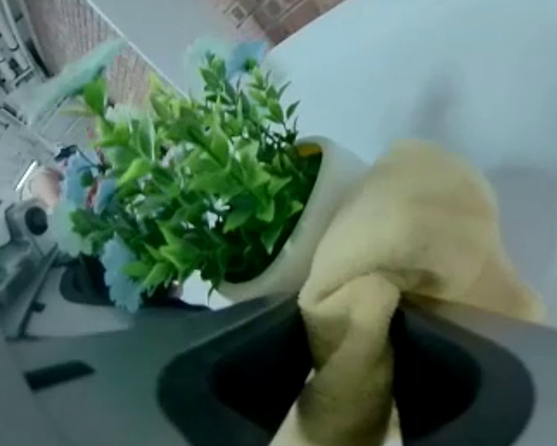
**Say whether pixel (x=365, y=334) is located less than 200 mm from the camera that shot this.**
Yes

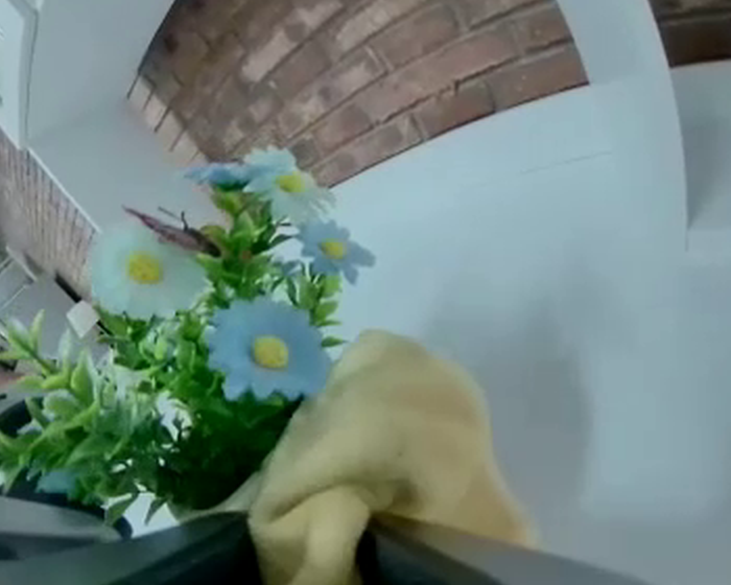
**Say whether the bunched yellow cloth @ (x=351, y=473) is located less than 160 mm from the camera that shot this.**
Yes

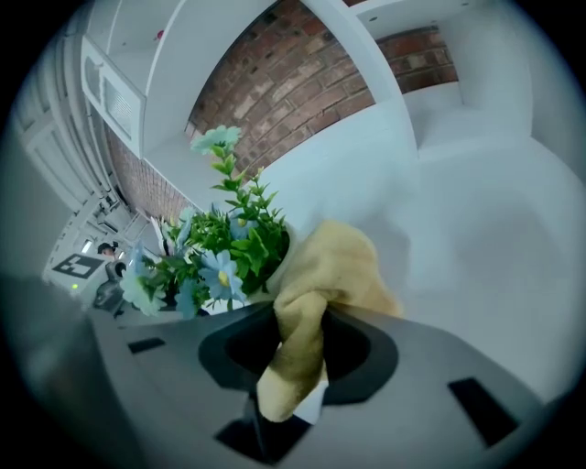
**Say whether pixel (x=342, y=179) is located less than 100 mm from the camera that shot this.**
No

